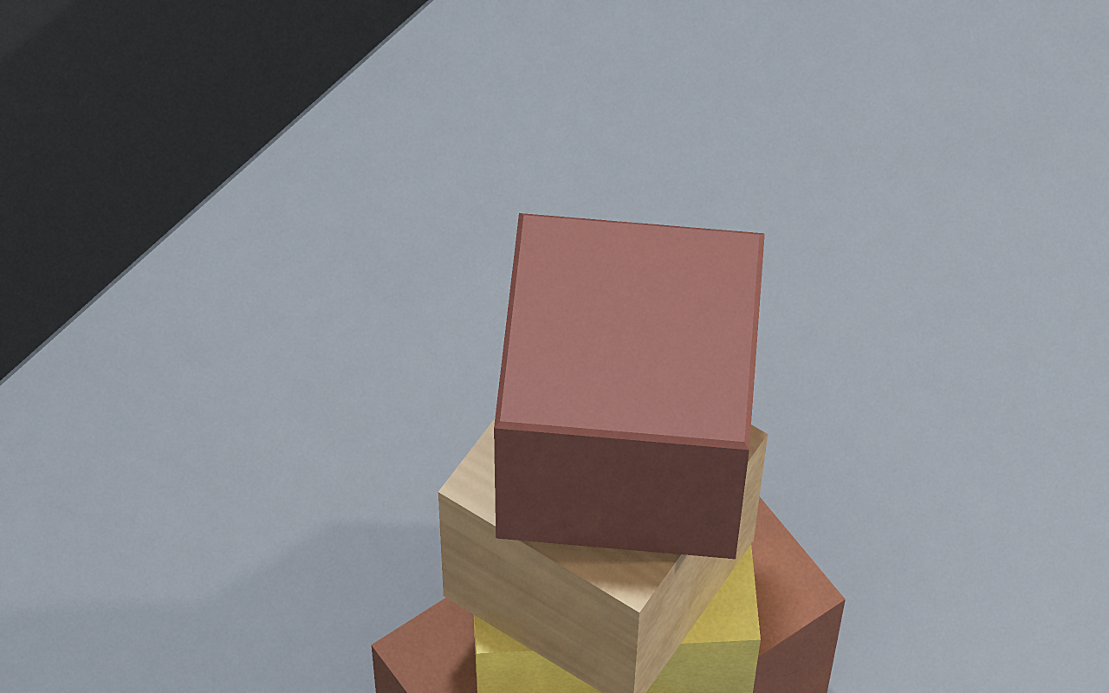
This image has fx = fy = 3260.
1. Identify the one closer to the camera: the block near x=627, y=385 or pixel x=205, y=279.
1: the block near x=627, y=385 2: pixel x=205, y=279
1
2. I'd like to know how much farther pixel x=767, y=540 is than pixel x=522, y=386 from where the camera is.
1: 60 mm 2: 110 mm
2
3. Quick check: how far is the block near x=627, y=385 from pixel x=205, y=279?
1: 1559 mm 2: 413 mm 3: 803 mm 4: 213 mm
4
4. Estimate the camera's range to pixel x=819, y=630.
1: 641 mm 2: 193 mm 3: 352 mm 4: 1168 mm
1
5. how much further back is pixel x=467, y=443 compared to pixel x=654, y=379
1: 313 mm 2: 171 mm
2
